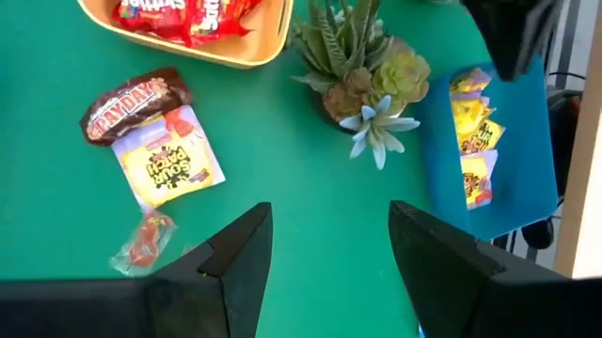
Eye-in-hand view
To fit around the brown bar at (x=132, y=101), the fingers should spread 0.034 metres.
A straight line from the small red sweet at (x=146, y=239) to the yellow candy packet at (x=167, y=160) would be 0.079 metres long.
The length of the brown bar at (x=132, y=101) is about 0.096 metres.
